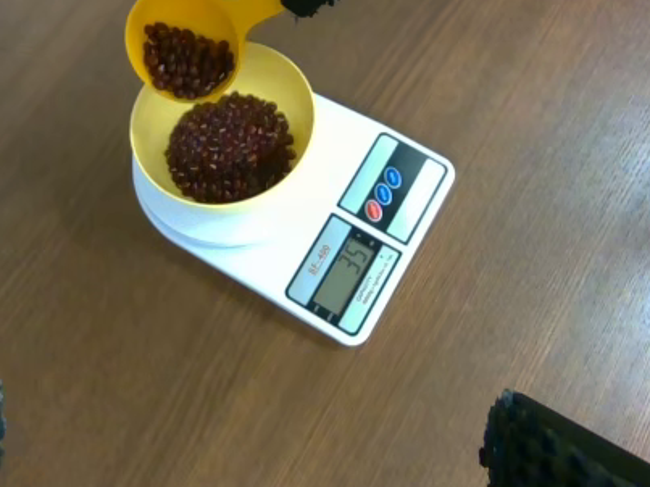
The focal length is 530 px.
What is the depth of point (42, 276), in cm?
40.3
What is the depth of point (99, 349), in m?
0.380
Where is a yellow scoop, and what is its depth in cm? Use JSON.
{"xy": [181, 4], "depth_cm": 27.2}
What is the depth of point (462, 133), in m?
0.400
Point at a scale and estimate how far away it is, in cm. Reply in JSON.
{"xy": [318, 252], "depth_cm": 36.0}
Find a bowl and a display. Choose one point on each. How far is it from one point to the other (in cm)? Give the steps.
Bowl: pixel (271, 78), depth ≈ 35.6 cm
Display: pixel (350, 265), depth ≈ 36.0 cm
Difference across the image ≈ 13.8 cm
Depth difference = 36.0 − 35.6 = 0.4 cm
Straight-line distance = √(difference across the image² + depth difference²) = √(13.8² + 0.4²) = 13.8 cm
